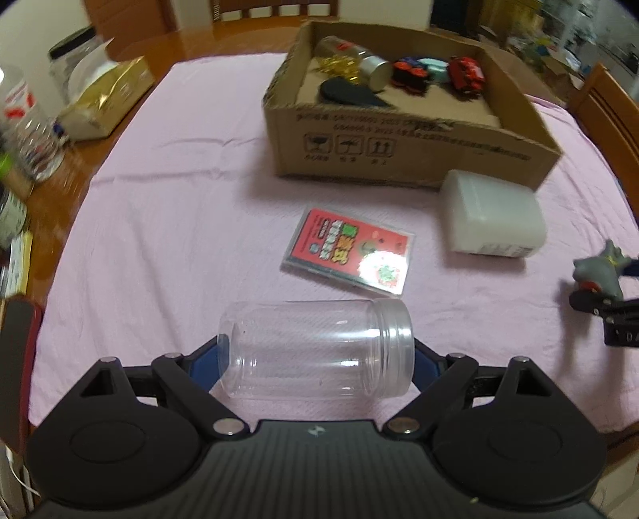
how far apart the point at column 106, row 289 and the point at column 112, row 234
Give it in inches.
2.2 in
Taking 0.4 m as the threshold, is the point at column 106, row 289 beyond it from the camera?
No
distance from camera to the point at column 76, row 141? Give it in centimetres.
30.6 cm
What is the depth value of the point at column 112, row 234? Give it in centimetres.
23.0 cm
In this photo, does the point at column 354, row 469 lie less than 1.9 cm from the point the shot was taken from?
No
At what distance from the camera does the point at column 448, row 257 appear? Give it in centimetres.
21.9 cm
